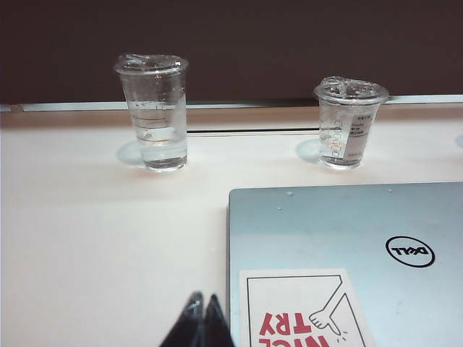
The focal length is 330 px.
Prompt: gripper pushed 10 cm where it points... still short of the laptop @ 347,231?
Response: yes

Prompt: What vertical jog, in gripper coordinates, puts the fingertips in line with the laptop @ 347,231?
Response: 12.7 cm down

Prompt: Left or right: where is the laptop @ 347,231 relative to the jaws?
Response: right

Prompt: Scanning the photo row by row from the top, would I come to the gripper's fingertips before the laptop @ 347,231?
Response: no

